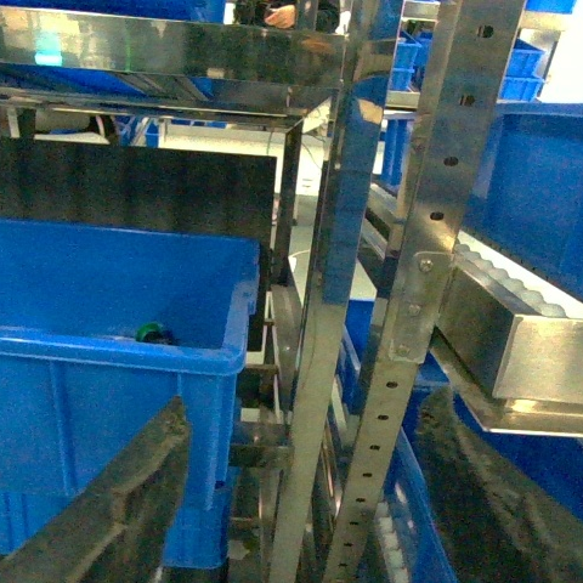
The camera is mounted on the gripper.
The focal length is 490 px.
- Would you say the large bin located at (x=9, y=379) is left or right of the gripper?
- Left.
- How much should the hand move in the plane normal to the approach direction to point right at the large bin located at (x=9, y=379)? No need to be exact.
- Left by 21 centimeters, down by 17 centimeters.
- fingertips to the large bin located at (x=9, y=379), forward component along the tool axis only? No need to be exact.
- 21 centimeters.
